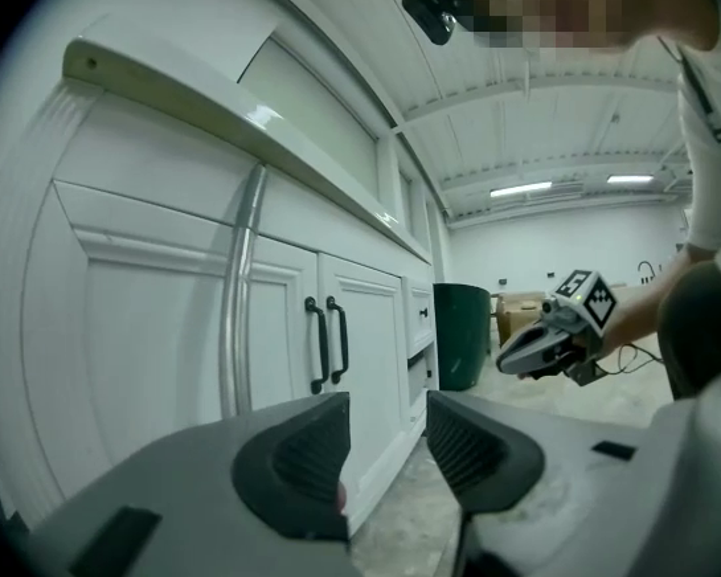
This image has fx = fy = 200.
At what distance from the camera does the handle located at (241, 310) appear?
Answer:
Approx. 186 mm.
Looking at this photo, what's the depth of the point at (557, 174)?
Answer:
Approx. 2413 mm.
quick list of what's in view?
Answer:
A white cabinet with black handles, a shiny metal tube, a dark green bin, cardboard boxes, and a person holding a gripper with black-and-white markers.
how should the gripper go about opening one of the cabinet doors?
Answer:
Close the jaws around its black bar handle and pull gently outward, letting the door swing on its hinge.
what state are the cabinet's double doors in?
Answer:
shut
